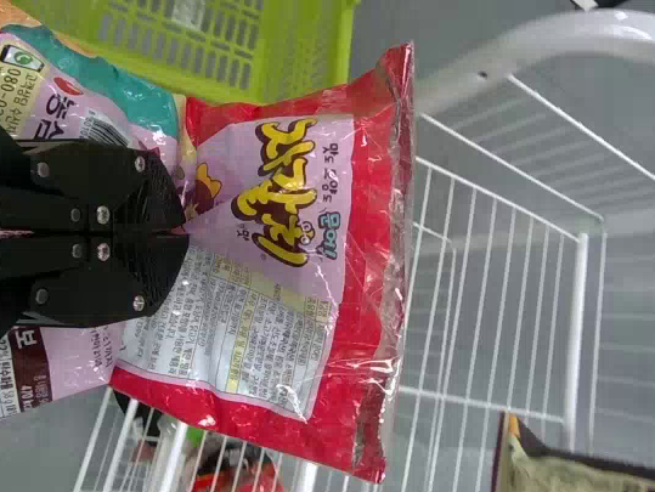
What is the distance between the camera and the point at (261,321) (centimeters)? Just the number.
17.1
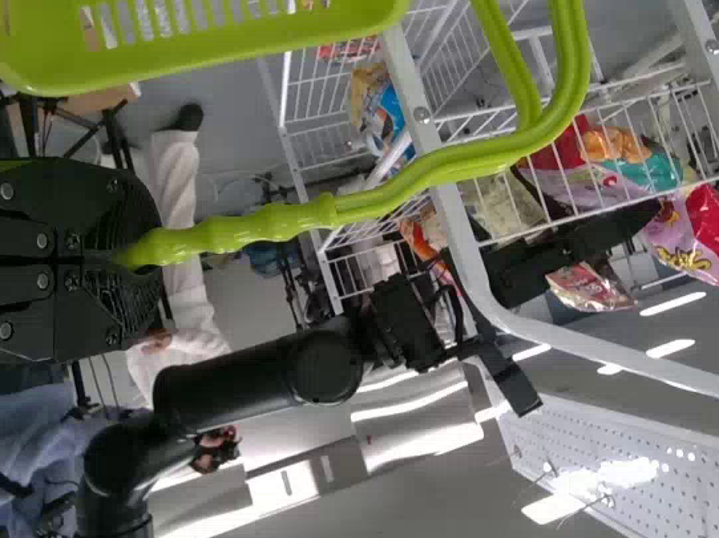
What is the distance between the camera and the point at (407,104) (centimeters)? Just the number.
49.1
